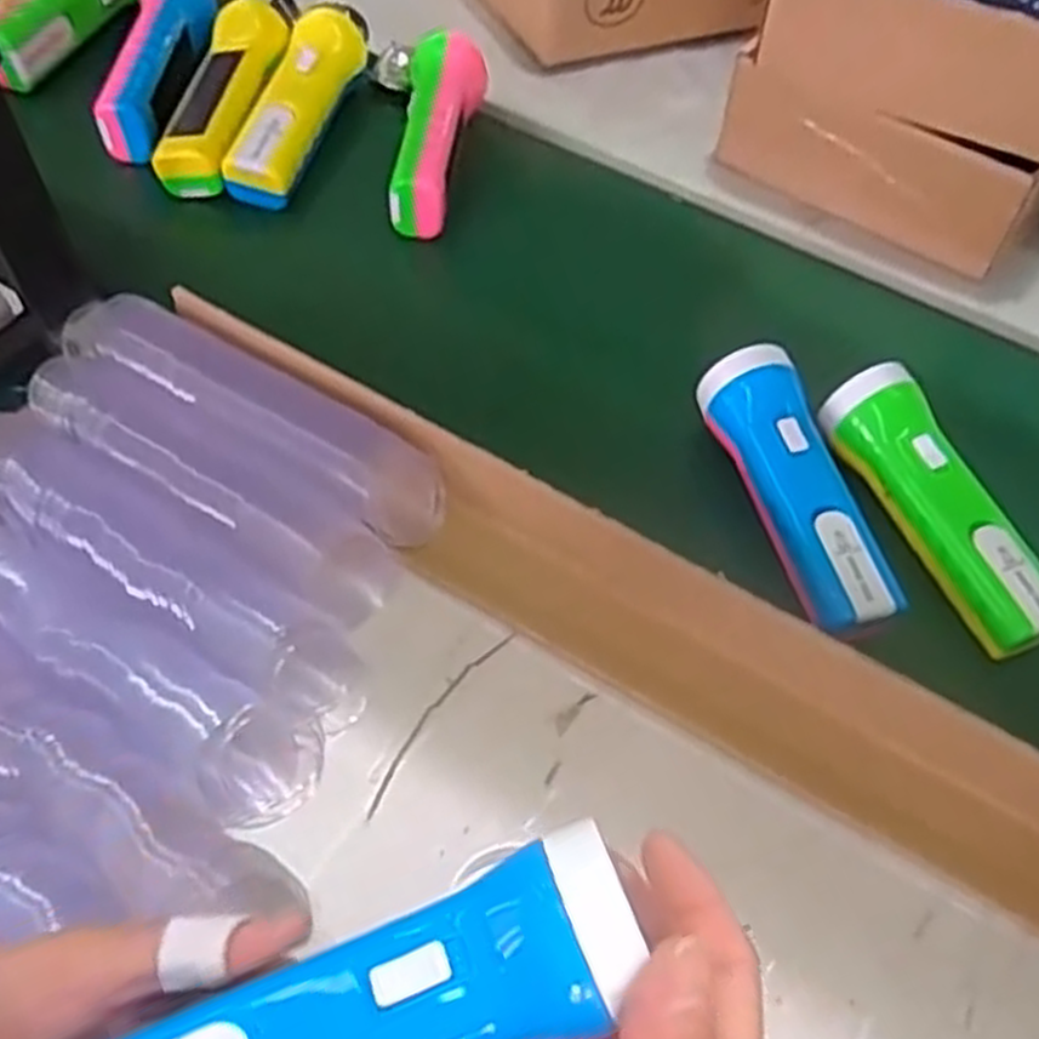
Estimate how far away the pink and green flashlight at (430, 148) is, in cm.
64.9
